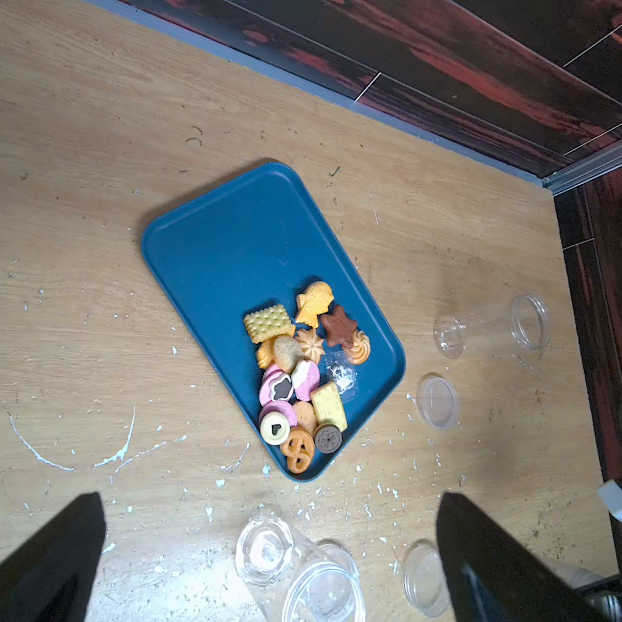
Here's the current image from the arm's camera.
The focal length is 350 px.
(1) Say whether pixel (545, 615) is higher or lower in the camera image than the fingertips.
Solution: lower
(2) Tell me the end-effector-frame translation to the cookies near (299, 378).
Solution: right 3.7 cm, down 13.1 cm and forward 23.5 cm
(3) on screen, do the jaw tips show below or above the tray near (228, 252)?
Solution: below
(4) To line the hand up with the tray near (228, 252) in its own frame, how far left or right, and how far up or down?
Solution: left 4.0 cm and down 3.1 cm
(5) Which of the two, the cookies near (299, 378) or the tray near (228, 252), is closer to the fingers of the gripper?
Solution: cookies
